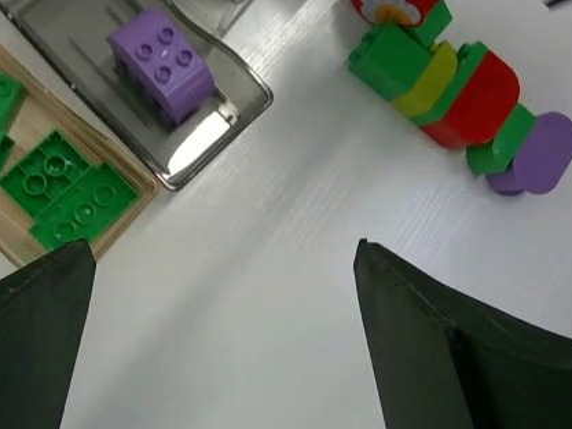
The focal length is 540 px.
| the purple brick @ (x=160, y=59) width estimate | 3.6 centimeters |
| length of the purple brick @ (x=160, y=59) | 6.1 centimeters |
